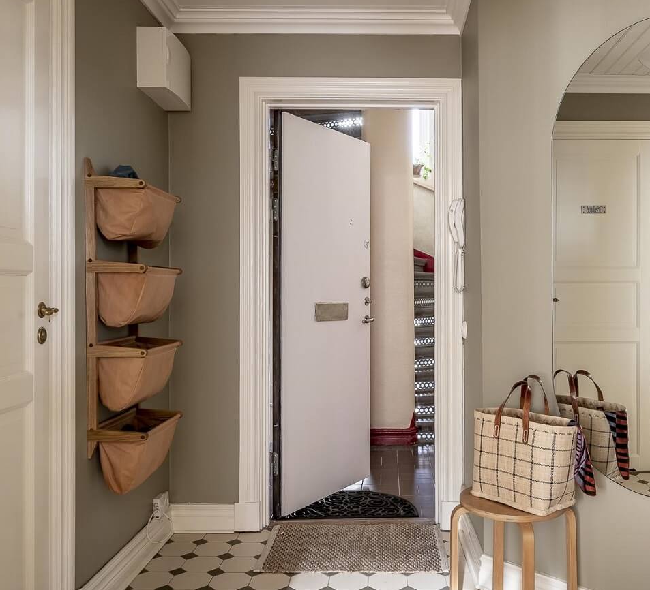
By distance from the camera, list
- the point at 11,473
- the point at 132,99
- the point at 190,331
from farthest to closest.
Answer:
the point at 190,331
the point at 132,99
the point at 11,473

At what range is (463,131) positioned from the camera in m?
2.91

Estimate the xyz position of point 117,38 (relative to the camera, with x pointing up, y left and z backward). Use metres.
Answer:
(0.98, 0.79, -2.40)

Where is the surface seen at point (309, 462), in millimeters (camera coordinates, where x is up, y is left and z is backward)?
(-880, 82, -3309)

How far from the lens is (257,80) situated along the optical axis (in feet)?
9.77

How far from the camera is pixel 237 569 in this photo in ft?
8.53

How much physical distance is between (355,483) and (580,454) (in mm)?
1862

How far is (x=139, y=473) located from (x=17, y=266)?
87cm

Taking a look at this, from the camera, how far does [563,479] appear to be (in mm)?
1937

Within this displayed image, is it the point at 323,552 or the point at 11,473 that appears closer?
the point at 11,473

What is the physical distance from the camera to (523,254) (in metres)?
2.29

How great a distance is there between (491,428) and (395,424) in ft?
8.34

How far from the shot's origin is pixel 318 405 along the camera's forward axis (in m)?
3.38

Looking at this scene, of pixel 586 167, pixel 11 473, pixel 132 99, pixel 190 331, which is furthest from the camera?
pixel 190 331

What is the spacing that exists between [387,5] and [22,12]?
1643 millimetres

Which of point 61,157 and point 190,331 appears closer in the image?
point 61,157

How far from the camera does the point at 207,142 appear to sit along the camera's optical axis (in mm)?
2996

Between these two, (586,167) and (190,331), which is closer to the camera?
(586,167)

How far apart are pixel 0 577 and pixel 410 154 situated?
3713 mm

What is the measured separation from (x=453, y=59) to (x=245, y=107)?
101 centimetres

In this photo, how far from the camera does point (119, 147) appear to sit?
2.42 m

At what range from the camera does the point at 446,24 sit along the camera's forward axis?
2.95m

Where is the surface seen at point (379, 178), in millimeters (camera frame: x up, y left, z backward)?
(844, -394, -4545)
